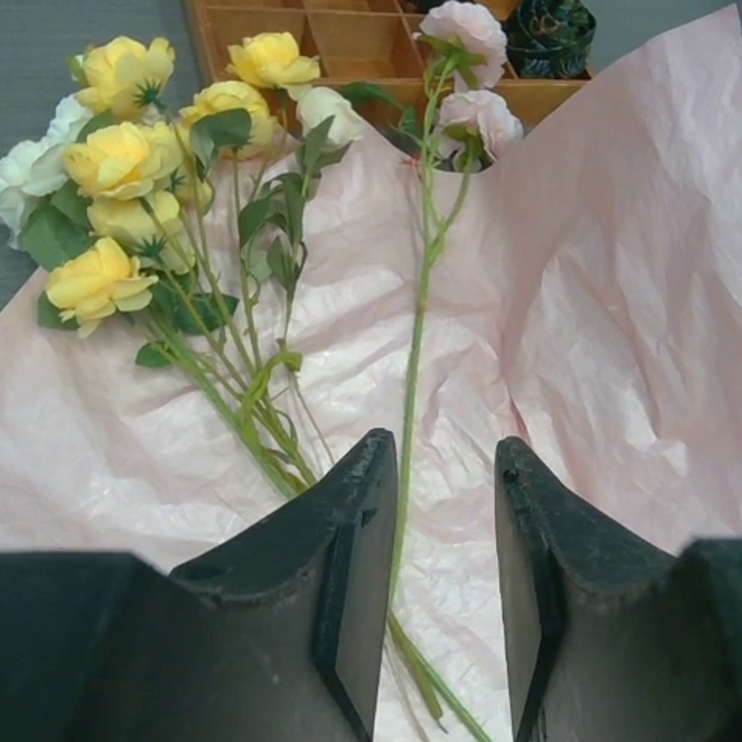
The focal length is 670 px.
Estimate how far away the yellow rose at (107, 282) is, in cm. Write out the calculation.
Real span ≈ 5.1 cm
Endpoints: (61, 315), (138, 262)
Span in the image = sqrt((138 - 61)^2 + (315 - 262)^2) = 93 px
Distance = focal length * real span / span in the image = 670 * 5.1 / 93 = 36.7 cm
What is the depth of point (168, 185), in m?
0.426
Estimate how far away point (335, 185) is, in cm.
51.9
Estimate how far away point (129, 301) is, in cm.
38.6
